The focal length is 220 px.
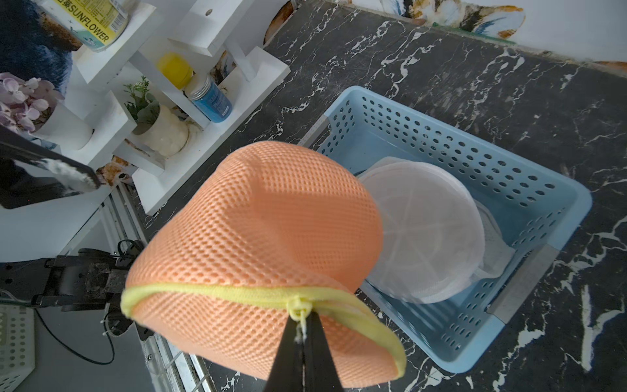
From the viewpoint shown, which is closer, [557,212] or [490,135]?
[557,212]

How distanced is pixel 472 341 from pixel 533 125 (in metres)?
0.31

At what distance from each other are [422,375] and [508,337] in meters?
0.11

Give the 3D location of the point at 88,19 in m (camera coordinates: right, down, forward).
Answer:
(-0.316, -0.245, 0.320)

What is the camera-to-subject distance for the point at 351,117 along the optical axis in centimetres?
38.1

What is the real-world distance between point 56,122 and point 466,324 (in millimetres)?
658

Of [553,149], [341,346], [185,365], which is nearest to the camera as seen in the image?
[341,346]

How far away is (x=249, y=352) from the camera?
98 millimetres

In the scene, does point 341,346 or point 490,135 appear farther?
point 490,135

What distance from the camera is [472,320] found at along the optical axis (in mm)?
228

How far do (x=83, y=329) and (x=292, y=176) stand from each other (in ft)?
2.11

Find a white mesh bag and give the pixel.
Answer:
(423, 231)

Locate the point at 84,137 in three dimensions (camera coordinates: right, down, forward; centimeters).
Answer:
(-41.1, -10.8, 40.9)

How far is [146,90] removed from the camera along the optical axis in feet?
1.65

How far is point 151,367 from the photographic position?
0.39 meters

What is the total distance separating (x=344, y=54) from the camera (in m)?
0.50

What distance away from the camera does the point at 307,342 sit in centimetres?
7.4

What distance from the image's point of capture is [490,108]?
347 mm
